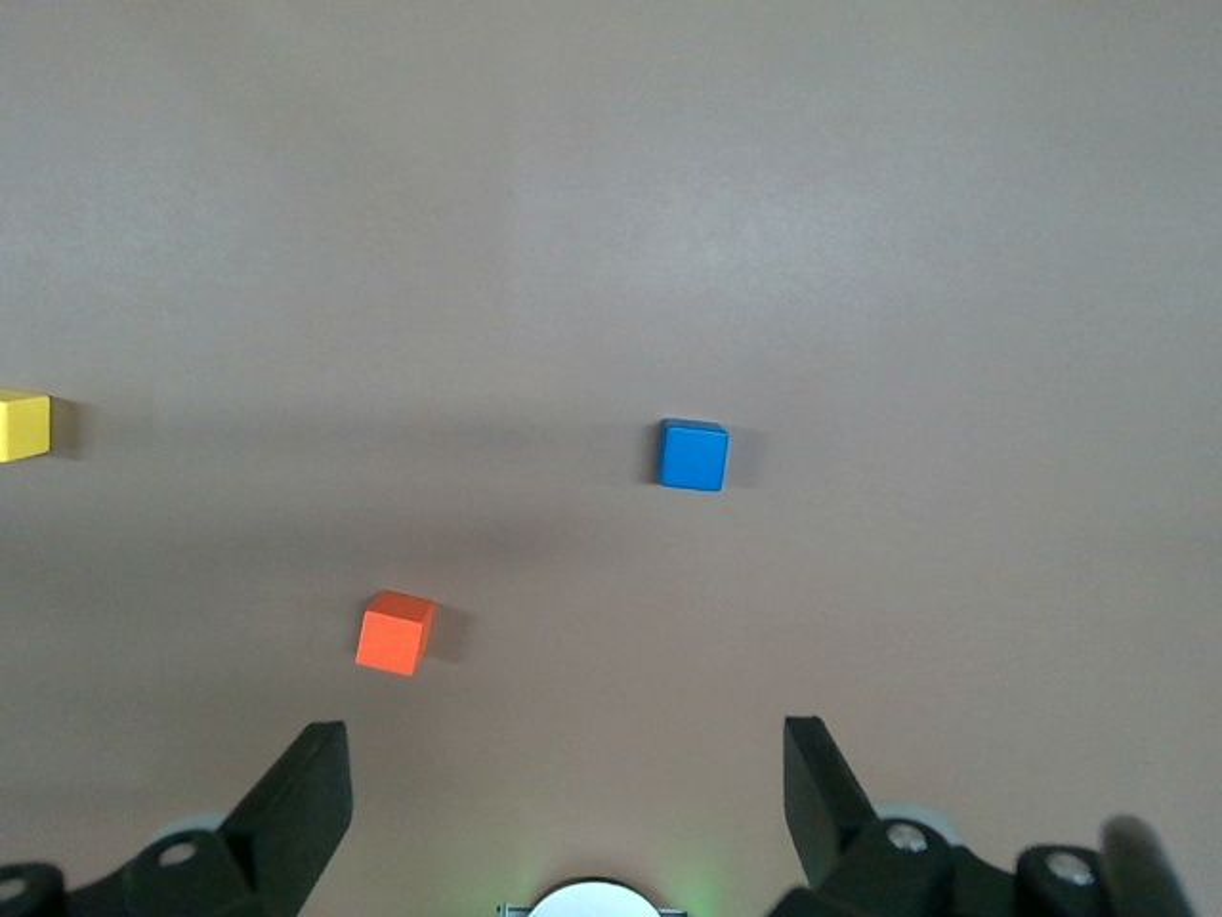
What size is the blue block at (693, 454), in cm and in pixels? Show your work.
Actual size ~ 5.3 cm
Opposite edges: (660, 451), (727, 458)
Size in the image = sqrt((727 - 660)**2 + (458 - 451)**2) = 67 px
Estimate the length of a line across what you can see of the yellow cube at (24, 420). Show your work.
Actual size ~ 5.3 cm
Opposite edges: (24, 392), (24, 457)
Size in the image = 457 - 392 = 65 px
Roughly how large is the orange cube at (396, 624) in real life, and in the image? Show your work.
Actual size ~ 6.5 cm
Opposite edges: (385, 668), (404, 594)
Size in the image = sqrt((404 - 385)**2 + (668 - 594)**2) = 76 px
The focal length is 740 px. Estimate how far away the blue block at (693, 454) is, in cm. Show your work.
Distance from the camera = focal length * actual size / size in the image = 740 * 5.3 / 67 = 58.5 cm
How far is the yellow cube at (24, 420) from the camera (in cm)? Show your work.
Distance from the camera = focal length * actual size / size in the image = 740 * 5.3 / 65 = 60.3 cm
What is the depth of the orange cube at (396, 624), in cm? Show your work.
Distance from the camera = focal length * actual size / size in the image = 740 * 6.5 / 76 = 63.3 cm
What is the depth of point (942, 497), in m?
0.65
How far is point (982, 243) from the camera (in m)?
0.61
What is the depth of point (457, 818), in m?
0.71
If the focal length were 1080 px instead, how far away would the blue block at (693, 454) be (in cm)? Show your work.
Distance from the camera = focal length * actual size / size in the image = 1080 * 5.3 / 67 = 85.4 cm
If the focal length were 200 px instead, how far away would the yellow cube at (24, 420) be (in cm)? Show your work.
Distance from the camera = focal length * actual size / size in the image = 200 * 5.3 / 65 = 16.3 cm
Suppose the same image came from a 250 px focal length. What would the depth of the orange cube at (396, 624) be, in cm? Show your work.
Distance from the camera = focal length * actual size / size in the image = 250 * 6.5 / 76 = 21.4 cm
